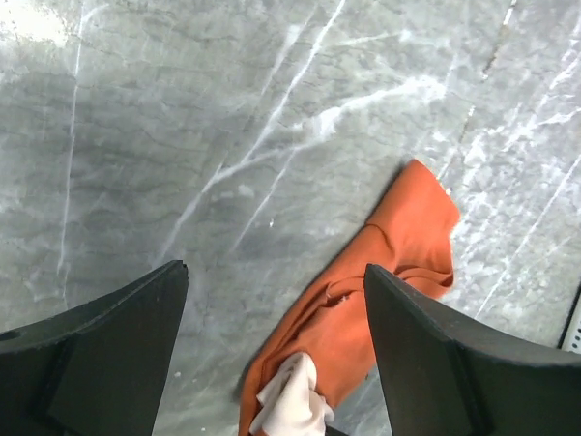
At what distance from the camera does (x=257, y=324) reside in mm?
207

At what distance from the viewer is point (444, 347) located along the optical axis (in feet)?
0.242

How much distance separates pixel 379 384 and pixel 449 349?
0.805 ft

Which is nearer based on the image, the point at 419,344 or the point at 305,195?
the point at 419,344

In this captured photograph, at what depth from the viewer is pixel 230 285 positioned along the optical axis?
0.191 m

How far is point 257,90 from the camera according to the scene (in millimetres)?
169

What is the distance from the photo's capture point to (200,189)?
0.168 meters

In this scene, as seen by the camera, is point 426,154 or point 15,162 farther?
point 426,154

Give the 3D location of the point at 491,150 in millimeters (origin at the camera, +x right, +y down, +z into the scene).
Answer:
(150, -50, 281)

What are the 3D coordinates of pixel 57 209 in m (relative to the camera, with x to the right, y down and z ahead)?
(-0.087, -0.003, 0.140)

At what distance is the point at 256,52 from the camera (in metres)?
0.164

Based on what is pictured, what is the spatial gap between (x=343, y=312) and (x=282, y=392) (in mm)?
58

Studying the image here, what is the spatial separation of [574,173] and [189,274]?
0.388m

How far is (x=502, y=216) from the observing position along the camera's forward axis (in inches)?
12.49

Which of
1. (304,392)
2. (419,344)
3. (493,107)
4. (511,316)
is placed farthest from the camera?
(511,316)

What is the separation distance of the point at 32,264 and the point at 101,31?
0.088m

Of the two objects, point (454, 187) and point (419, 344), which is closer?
point (419, 344)

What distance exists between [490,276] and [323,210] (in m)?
0.215

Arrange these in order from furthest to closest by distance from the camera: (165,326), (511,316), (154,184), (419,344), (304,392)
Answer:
1. (511,316)
2. (304,392)
3. (154,184)
4. (165,326)
5. (419,344)

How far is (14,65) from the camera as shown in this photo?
122 millimetres

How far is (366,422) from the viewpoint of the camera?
297 mm

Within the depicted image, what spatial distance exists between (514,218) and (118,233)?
0.321m

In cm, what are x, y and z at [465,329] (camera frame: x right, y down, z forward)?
(3.9, 2.5, 8.4)
